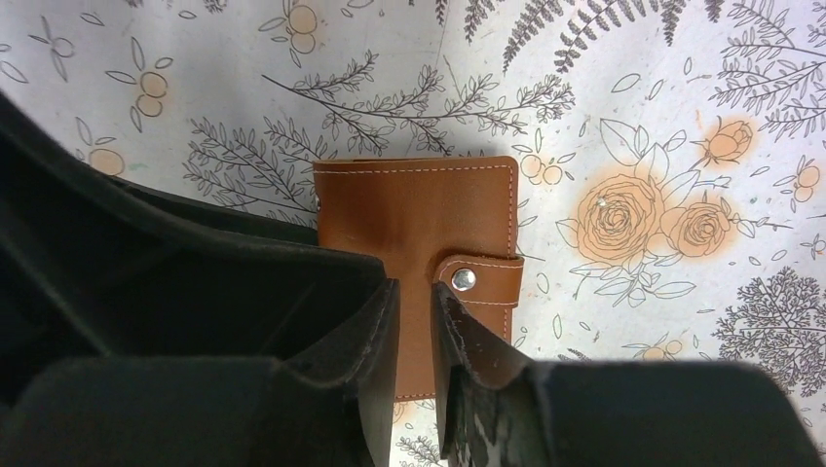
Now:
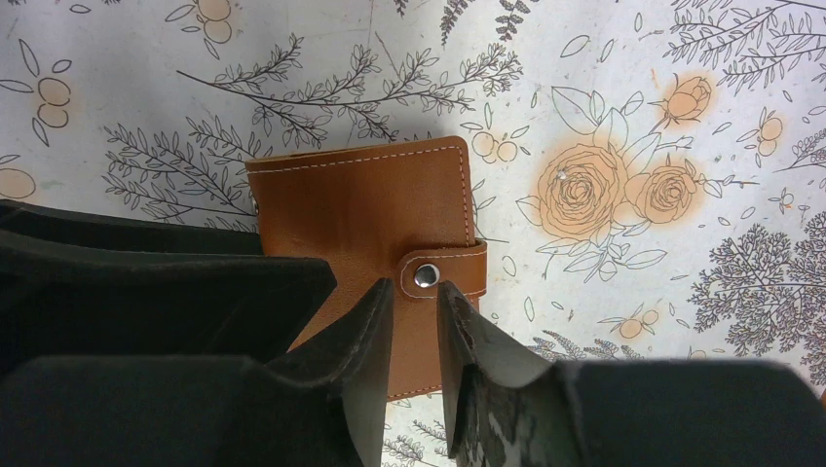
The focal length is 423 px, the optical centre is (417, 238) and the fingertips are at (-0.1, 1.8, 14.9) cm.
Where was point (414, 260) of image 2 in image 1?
[454, 263]
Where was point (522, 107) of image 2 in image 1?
[571, 135]
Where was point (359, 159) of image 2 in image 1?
[419, 169]
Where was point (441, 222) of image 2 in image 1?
[485, 234]
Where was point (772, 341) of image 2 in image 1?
[794, 384]
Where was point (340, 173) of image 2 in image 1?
[398, 180]
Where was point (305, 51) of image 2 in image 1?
[378, 66]
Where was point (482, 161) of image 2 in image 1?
[528, 181]
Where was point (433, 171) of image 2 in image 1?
[483, 187]
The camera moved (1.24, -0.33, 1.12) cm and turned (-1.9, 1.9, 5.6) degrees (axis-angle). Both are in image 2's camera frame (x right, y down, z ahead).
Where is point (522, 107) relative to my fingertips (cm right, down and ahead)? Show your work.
Match in image 1: (571, 135)
Lens distortion: small
With the camera's turn undone = (571, 135) rotated by (1.9, -1.9, -5.6) degrees = (545, 107)
Disparity in x = 545 − 522 = 23 px
Pixels from centre = 545 − 417 = 128 px
Depth = (focal length × move right − pixels from centre × move ahead) / disparity = (423 × 1.24 − 128 × 1.12) / 23 = (524.52 − 143.36) / 23 = 381.16 / 23 = 16.6 cm
Right of the camera = (x − centre x) × depth / focal length = (522 − 417) × 16.6 / 423 = 4.1 cm
Down from the camera = (y − centre y) × depth / focal length = (107 − 238) × 16.6 / 423 = -5.1 cm
Offset = (right, down, depth) − fingertips = (4.1, -5.1, 16.6) − (-0.1, 1.8, 14.9) = (4.2, -6.9, 1.7) cm
Between the fingers? no
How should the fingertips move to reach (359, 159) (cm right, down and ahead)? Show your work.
Match in image 1: (419, 169)
Lens distortion: small
With the camera's turn undone = (419, 169) rotated by (1.9, -1.9, -5.6) degrees = (397, 155)
Disparity in x = 397 − 359 = 38 px
Pixels from centre = 397 − 417 = -20 px
Depth = (focal length × move right − pixels from centre × move ahead) / disparity = (423 × 1.24 − (-20) × 1.12) / 38 = (524.52 − (-22.4)) / 38 = 546.92 / 38 = 14.4 cm
Right of the camera = (x − centre x) × depth / focal length = (359 − 417) × 14.4 / 423 = -2.0 cm
Down from the camera = (y − centre y) × depth / focal length = (159 − 238) × 14.4 / 423 = -2.7 cm
Offset = (right, down, depth) − fingertips = (-2.0, -2.7, 14.4) − (-0.1, 1.8, 14.9) = (-1.9, -4.5, -0.5) cm
Between the fingers? no
